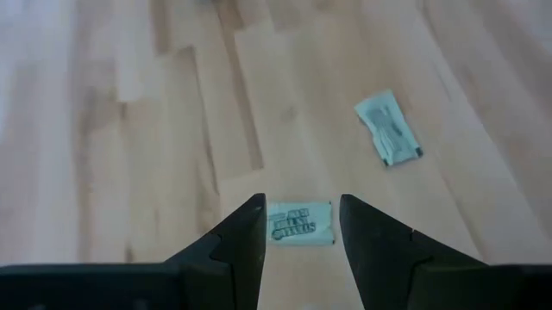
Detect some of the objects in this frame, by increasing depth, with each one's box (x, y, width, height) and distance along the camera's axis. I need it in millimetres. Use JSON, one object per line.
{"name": "light green packet", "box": [267, 202, 67, 43], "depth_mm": 212}
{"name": "light green packet", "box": [354, 90, 69, 76], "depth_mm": 221}

